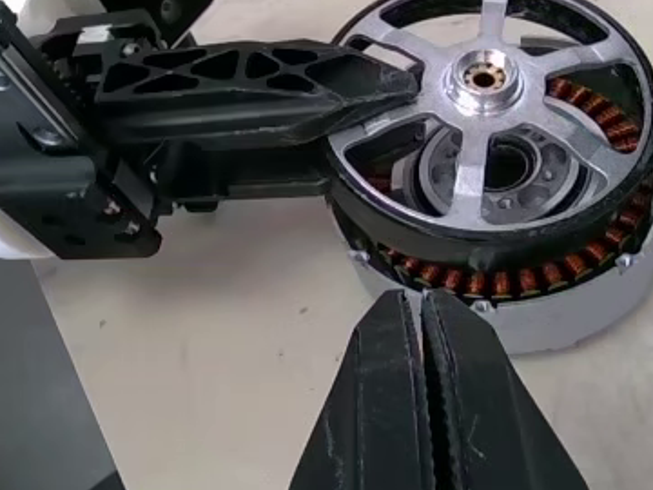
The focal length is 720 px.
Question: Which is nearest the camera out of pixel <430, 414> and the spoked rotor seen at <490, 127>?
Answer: Pixel <430, 414>, I think.

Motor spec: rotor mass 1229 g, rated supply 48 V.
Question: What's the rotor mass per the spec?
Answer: 1229 g

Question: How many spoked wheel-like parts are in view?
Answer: Just one

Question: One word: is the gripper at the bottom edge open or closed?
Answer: Closed

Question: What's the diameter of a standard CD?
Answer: 120 mm

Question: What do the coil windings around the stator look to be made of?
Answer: Copper wire

